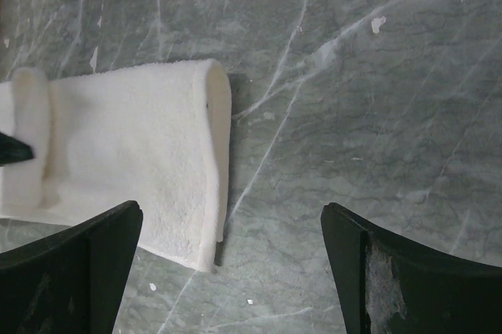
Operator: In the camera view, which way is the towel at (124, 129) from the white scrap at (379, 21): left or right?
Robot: Left.
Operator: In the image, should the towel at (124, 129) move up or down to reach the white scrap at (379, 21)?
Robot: Up.
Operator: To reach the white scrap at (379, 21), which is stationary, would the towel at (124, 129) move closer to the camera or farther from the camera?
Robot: Closer.
